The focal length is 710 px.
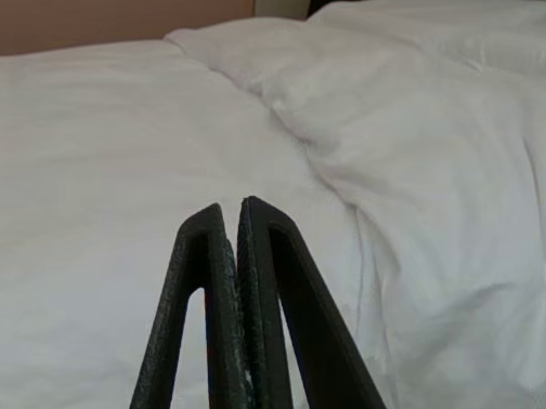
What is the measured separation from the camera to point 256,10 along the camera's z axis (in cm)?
301.0

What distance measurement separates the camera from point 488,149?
2.740 ft

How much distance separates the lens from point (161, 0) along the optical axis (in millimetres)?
2848

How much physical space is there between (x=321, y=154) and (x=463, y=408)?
1.434 ft

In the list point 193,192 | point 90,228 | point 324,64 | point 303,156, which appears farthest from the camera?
point 324,64

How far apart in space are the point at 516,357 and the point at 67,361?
0.391 metres

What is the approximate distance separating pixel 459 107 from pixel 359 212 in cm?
27.5

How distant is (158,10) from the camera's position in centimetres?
285.9

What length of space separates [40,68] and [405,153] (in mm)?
1236

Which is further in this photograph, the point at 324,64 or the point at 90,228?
the point at 324,64

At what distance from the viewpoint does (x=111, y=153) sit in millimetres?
1064

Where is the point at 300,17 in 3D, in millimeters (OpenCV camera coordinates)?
(99, -767, 3038)

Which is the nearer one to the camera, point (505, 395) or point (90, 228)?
point (505, 395)

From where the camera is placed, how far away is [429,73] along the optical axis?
46.06 inches

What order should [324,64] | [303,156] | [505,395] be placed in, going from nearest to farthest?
1. [505,395]
2. [303,156]
3. [324,64]

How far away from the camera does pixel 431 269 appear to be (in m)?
0.664

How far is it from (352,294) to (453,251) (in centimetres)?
9.9

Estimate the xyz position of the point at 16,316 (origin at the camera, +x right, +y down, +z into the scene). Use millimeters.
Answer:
(-241, 105, 635)

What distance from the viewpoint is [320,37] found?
1.717 m

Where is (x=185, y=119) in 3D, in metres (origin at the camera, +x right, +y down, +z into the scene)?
(-0.155, -0.147, 1.240)

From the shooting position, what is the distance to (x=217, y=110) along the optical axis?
1.291 meters

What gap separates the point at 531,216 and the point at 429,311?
16.4cm

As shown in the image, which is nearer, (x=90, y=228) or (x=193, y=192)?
(x=90, y=228)
